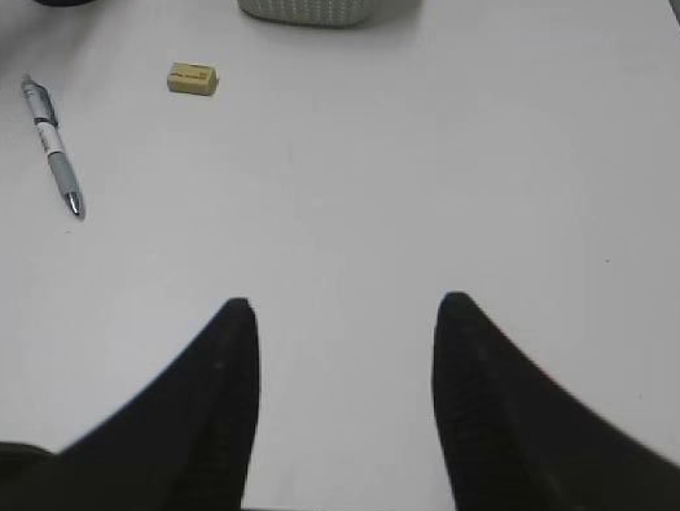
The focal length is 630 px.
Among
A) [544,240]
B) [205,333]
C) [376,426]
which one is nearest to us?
[205,333]

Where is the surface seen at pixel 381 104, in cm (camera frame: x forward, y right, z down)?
(47.1, 3.1, -11.3)

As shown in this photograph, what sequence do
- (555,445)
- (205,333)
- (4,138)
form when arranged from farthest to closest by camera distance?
(4,138)
(205,333)
(555,445)

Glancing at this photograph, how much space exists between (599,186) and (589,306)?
0.318ft

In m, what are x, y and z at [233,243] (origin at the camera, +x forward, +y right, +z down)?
(0.398, -0.066, -0.008)

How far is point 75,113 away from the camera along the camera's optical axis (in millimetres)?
461

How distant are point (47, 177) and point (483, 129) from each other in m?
0.303

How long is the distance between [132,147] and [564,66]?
336 mm

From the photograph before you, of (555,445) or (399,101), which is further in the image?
(399,101)

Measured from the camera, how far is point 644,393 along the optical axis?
34.7 cm

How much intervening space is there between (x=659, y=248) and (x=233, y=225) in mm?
270

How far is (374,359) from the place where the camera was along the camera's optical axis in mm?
355

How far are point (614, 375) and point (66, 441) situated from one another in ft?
0.948

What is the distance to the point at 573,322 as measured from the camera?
1.213 ft

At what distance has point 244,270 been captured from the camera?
387mm

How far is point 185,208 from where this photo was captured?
414 millimetres

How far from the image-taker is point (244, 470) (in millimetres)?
110

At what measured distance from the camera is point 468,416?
0.323ft

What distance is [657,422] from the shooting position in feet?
1.110

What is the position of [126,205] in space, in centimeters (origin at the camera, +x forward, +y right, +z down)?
(41.4, -13.8, -3.2)

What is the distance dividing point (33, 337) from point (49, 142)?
14.3cm

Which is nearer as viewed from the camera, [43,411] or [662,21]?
[43,411]

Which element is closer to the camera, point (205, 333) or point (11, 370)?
point (205, 333)
